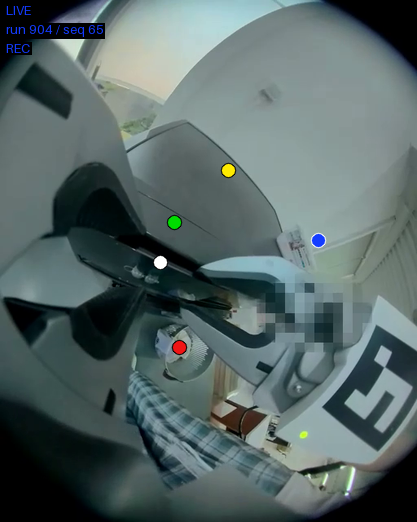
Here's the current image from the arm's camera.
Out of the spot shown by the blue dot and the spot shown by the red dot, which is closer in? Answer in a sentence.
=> That's the spot shown by the red dot.
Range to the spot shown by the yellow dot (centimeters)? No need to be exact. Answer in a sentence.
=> I'd estimate 31 cm.
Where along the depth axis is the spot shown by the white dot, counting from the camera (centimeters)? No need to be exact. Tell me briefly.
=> 12 cm, roughly.
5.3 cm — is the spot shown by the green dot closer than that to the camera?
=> no
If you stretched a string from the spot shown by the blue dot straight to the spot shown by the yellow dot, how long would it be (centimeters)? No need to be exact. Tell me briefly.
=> 176 cm or so.
